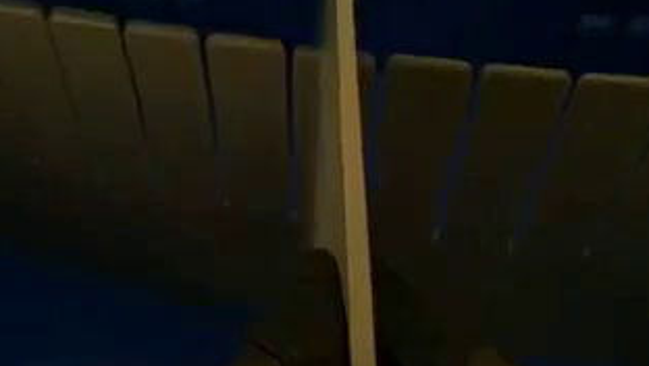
> Between the spot at (558, 269) and the spot at (402, 362), which is further from where the shot was taken? Return JSON.
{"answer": "spot at (558, 269)"}
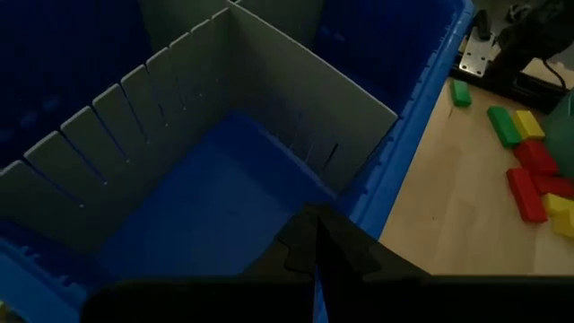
> Between the spot at (441, 214) and the spot at (377, 143), which is further from where the shot was taken? Return JSON.
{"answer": "spot at (441, 214)"}
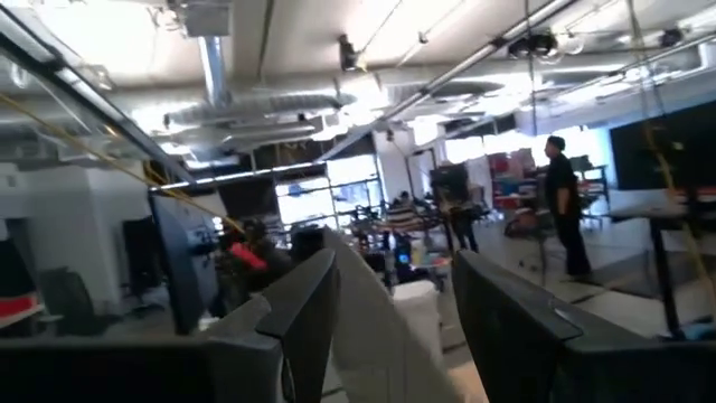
> Between the spot at (294, 172) and the spot at (58, 329), which is further from where the shot was taken? Return JSON.
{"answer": "spot at (294, 172)"}
